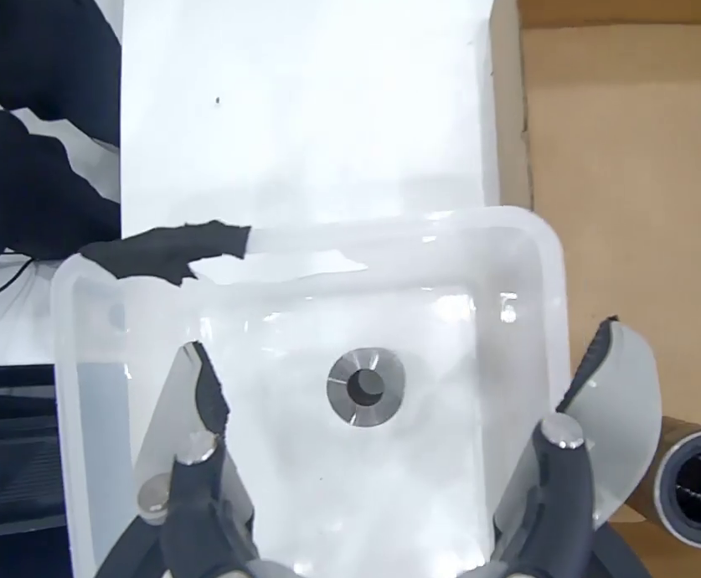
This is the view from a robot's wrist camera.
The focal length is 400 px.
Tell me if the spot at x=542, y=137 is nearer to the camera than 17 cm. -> no
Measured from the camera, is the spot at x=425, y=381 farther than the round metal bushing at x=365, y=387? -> yes
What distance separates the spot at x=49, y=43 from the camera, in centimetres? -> It's 46.1 cm away.
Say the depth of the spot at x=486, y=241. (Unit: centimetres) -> Somewhere near 16.5 cm.
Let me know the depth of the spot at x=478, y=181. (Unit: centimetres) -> It's about 24.5 cm away.
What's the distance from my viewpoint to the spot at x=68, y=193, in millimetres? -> About 481 mm.
